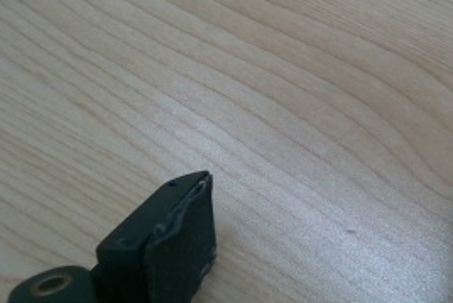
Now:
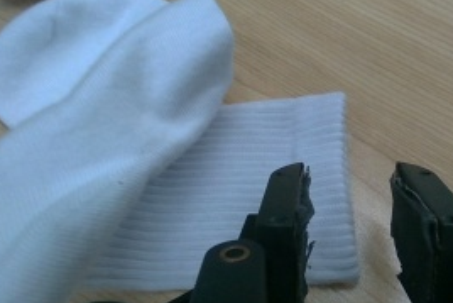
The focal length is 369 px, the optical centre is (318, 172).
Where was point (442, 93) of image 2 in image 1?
out of view
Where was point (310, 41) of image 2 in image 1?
out of view
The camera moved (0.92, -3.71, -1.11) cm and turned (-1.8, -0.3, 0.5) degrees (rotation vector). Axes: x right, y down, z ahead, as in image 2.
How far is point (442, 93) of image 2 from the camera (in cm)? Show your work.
In image 1: out of view, so can't triangulate
Estimated depth ≈ 15.3 cm
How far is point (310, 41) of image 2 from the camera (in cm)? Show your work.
In image 1: out of view, so can't triangulate
Estimated depth ≈ 16.6 cm
